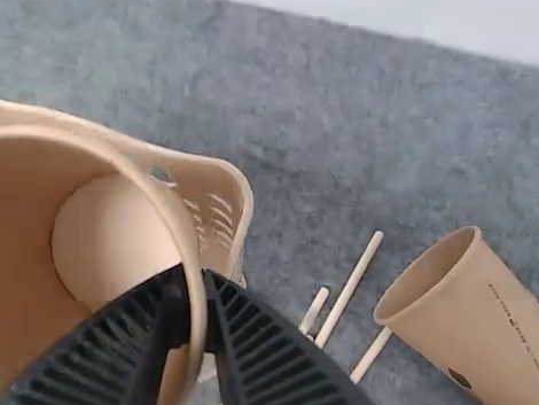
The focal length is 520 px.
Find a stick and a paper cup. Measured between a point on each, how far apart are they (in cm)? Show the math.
Stick: at (359, 271), depth ≈ 31.8 cm
Paper cup: at (455, 305), depth ≈ 24.7 cm
Gap in the image plane ≈ 2.9 cm
Depth gap = 31.8 − 24.7 = 7.1 cm
Total distance = √(gap in the image plane² + depth gap²) = √(2.9² + 7.1²) = 7.7 cm
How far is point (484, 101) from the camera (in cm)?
36.0
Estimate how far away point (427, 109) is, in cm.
36.0
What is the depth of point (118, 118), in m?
0.366
